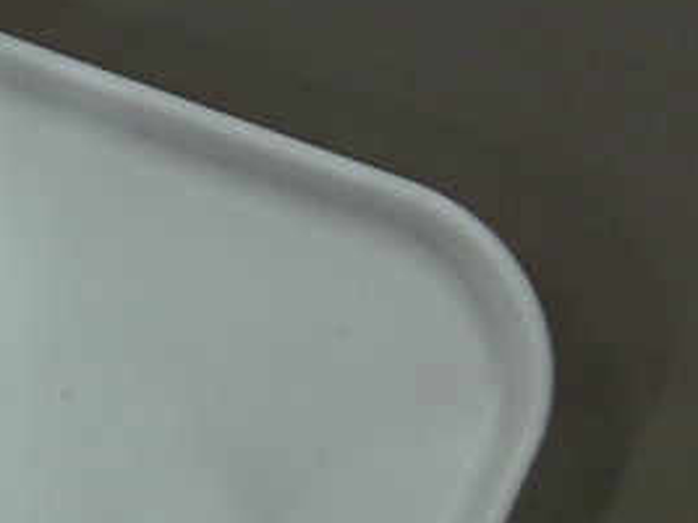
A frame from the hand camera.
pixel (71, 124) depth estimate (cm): 22.3
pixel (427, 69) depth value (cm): 21.1
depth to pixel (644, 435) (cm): 21.5
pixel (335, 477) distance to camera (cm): 22.6
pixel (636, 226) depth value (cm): 20.9
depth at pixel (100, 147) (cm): 22.3
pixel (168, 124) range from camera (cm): 21.5
